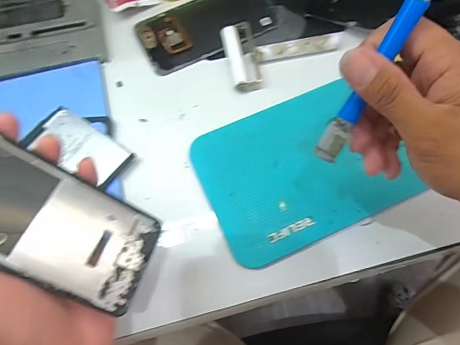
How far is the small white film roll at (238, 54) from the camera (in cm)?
38.7
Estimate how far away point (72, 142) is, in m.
0.342
